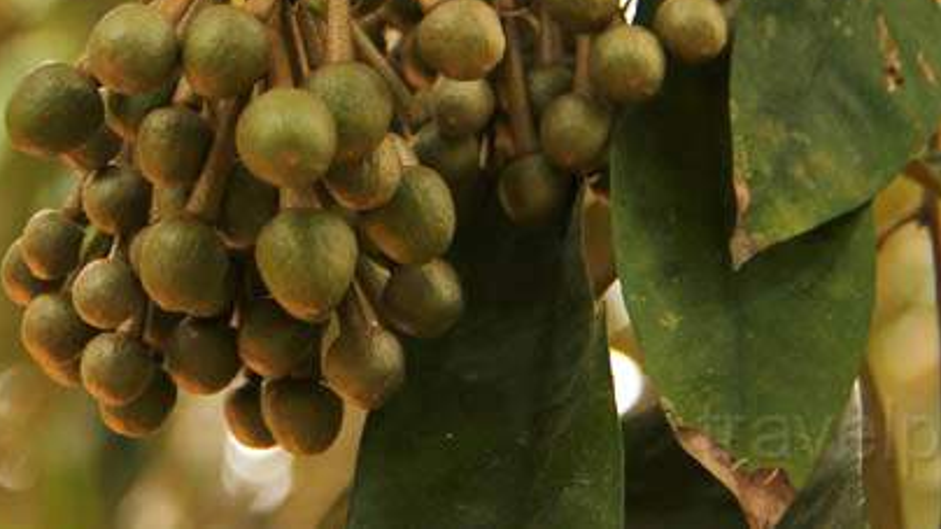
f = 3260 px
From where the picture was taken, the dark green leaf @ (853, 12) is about 26.3 inches away.
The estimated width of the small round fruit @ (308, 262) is 0.8 inches.
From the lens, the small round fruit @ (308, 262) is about 22.7 inches away.
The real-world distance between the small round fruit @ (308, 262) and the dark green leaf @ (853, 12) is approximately 6.0 inches.
